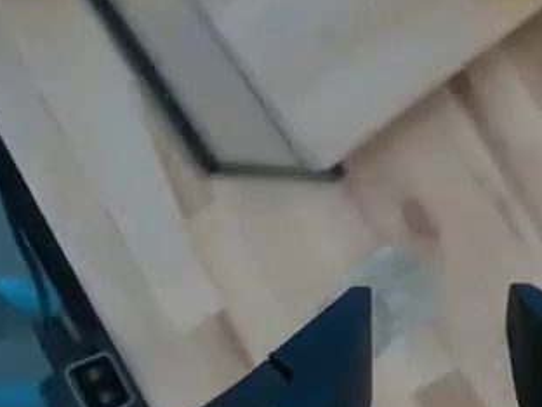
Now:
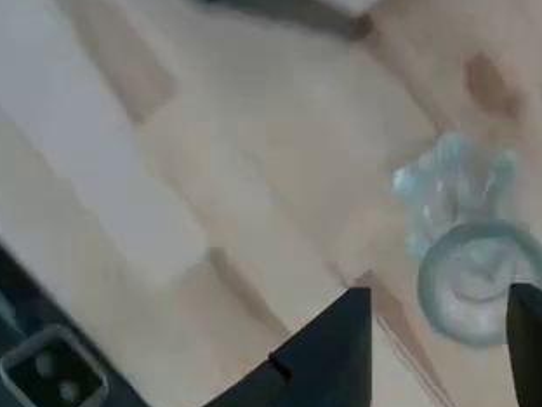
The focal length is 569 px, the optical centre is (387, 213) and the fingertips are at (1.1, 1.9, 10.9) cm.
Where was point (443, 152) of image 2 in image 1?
[383, 257]
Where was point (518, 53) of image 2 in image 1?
[438, 198]
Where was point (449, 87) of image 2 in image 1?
[390, 216]
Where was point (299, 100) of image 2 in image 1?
[286, 218]
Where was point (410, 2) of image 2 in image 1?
[369, 160]
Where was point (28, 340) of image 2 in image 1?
[86, 358]
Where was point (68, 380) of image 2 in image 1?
[107, 390]
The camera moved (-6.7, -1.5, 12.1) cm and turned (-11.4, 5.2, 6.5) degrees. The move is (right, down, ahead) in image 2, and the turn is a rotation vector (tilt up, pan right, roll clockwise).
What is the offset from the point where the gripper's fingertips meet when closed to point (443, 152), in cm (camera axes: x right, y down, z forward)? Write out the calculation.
Same point in image 1: (383, 257)
Lens distortion: small
Without the rotation = (383, 257) rotated by (11.4, -5.2, -6.5) degrees = (330, 147)
Parallax in x = 330 − 443 = -113 px
Pixels from centre = 330 − 387 = -57 px
Depth = (focal length × move right − pixels from centre × move ahead) ÷ parallax = (569 × (-6.7) − (-57) × 12.1) ÷ (-113) = (-3812.3 − (-689.7)) ÷ (-113) = -3122.6 ÷ (-113) = 27.6 cm
Right of the camera = (x − centre x) × depth ÷ focal length = (443 − 387) × 27.6 ÷ 569 = 2.7 cm
Down from the camera = (y − centre y) × depth ÷ focal length = (152 − 213) × 27.6 ÷ 569 = -3.0 cm
From the fingertips = (right, down, depth) − fingertips = (2.7, -3.0, 27.6) − (1.1, 1.9, 10.9) = (1.6, -4.9, 16.7) cm
Would closing now pinch that exact spot? no
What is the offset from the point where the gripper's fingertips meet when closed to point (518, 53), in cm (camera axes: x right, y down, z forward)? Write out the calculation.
Same point in image 1: (438, 198)
Lens distortion: small
Without the rotation = (438, 198) rotated by (11.4, -5.2, -6.5) degrees = (378, 80)
Parallax in x = 378 − 518 = -140 px
Pixels from centre = 378 − 387 = -9 px
Depth = (focal length × move right − pixels from centre × move ahead) ÷ parallax = (569 × (-6.7) − (-9) × 12.1) ÷ (-140) = (-3812.3 − (-108.9)) ÷ (-140) = -3703.4 ÷ (-140) = 26.5 cm
Right of the camera = (x − centre x) × depth ÷ focal length = (518 − 387) × 26.5 ÷ 569 = 6.1 cm
Down from the camera = (y − centre y) × depth ÷ focal length = (53 − 213) × 26.5 ÷ 569 = -7.5 cm
From the fingertips = (right, down, depth) − fingertips = (6.1, -7.5, 26.5) − (1.1, 1.9, 10.9) = (5.0, -9.4, 15.6) cm
Would closing now pinch that exact spot? no
